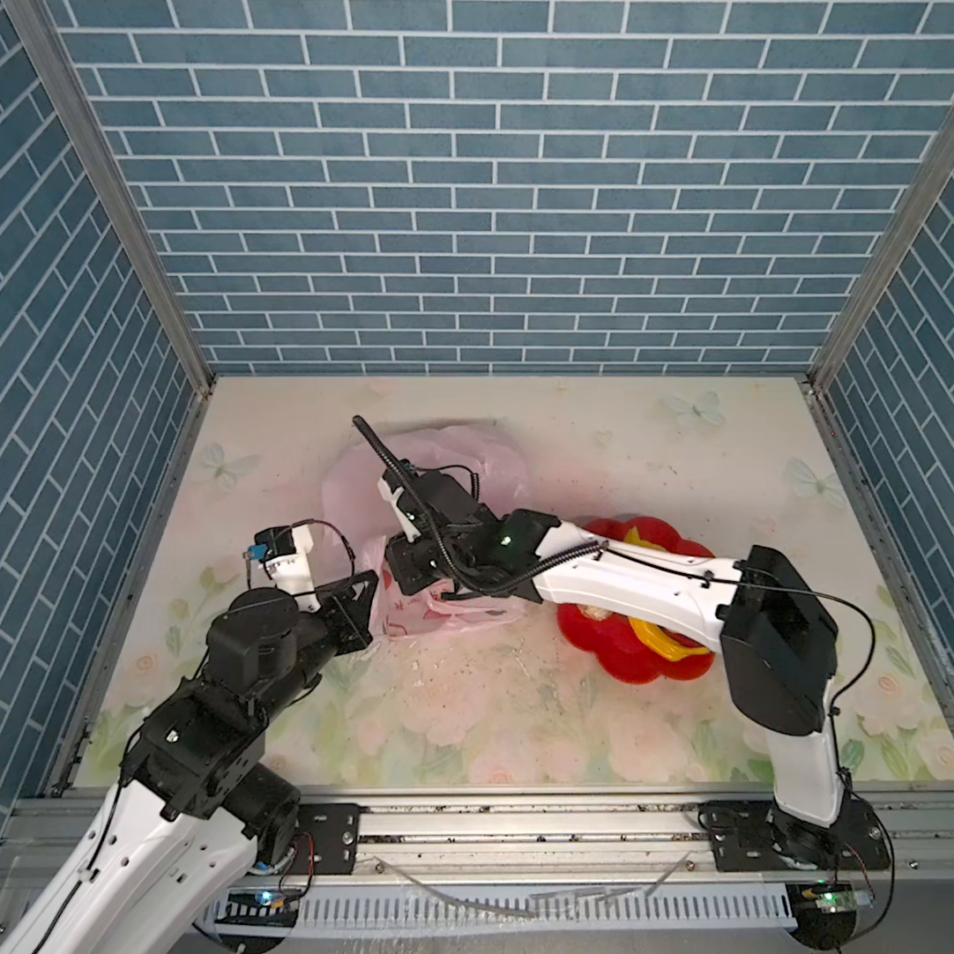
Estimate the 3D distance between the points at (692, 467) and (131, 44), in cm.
101.8
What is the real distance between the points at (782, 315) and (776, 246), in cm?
16.7
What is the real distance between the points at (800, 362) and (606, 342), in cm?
38.7
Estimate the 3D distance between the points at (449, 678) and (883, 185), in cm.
96.4
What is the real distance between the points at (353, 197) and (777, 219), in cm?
65.9
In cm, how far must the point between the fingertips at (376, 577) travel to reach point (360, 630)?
10.8
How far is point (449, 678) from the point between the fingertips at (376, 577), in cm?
22.9
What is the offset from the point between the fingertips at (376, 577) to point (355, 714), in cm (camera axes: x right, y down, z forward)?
-4.5, 20.2, 11.0
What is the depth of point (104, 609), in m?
0.965
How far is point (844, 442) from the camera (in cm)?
120.4
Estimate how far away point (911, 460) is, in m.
1.019
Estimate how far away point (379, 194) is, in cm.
98.3
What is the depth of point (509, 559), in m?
0.624
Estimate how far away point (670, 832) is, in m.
0.771
